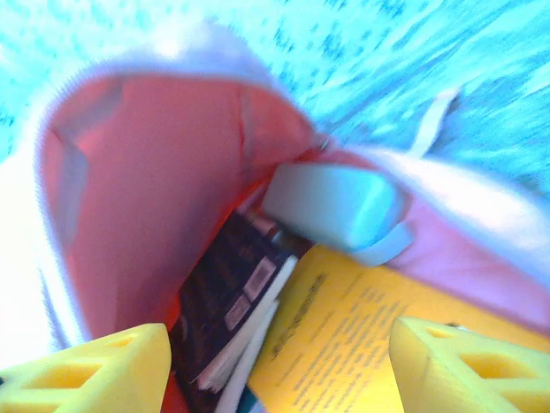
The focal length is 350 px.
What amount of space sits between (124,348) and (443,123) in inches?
14.94

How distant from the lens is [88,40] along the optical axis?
692 mm

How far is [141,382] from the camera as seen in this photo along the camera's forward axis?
7.7 centimetres

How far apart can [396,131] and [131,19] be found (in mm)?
535

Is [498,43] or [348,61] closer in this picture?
[498,43]

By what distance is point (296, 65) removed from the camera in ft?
2.132

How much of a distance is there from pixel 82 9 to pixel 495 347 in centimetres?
80.3

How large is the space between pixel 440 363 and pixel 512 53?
0.394 metres

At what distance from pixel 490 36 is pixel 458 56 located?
0.034 meters

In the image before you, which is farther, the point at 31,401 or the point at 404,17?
the point at 404,17

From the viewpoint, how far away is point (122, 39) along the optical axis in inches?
26.61

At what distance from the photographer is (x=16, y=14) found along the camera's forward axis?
2.214 feet

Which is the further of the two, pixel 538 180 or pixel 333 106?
pixel 333 106

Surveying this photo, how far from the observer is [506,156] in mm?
295

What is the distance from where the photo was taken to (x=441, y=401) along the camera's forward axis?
0.067 metres

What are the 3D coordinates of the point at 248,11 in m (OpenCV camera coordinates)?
(-0.044, -0.331, 0.583)

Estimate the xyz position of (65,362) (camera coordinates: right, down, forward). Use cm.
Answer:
(-4.4, 3.2, 7.1)

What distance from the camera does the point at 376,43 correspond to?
0.559m

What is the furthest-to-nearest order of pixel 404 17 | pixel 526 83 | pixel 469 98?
pixel 404 17
pixel 469 98
pixel 526 83

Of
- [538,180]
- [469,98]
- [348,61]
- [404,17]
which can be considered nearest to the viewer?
[538,180]

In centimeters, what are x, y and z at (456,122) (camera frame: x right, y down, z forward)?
(18.7, -8.7, 35.3)

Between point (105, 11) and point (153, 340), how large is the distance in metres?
0.733

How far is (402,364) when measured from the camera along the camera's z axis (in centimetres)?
8.5
